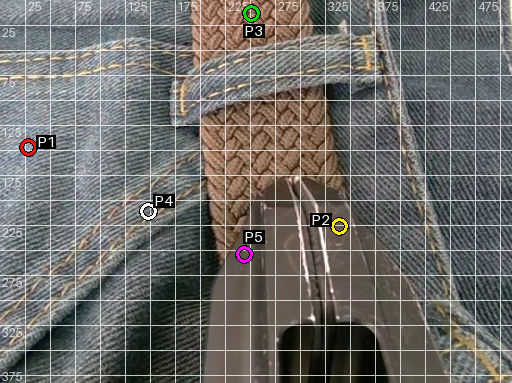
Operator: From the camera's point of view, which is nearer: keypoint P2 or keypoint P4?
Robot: Keypoint P2.
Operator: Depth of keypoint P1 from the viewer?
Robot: Roughly 103 mm from the viewpoint.
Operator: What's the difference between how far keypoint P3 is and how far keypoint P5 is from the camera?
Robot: Around 34 mm, I think.
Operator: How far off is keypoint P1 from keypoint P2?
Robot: Looks like 76 mm.
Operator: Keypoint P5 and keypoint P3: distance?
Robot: roughly 62 mm
